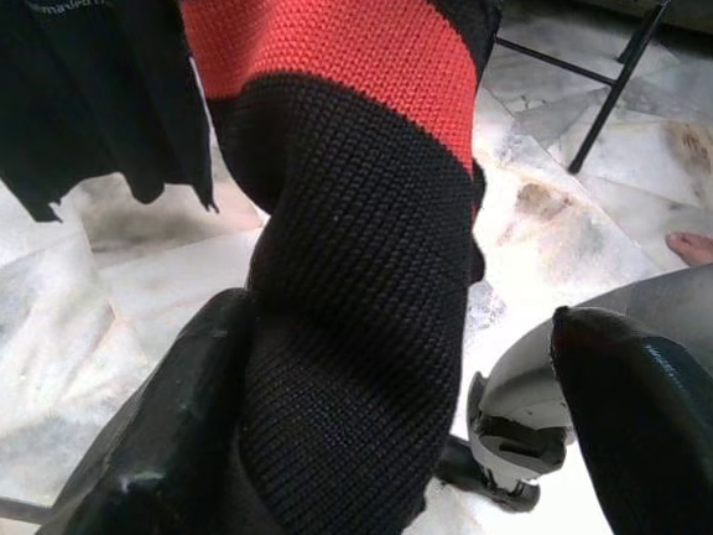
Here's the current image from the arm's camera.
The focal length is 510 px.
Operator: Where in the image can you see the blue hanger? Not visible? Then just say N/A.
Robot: N/A
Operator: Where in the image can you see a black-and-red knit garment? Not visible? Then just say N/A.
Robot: (365, 219)
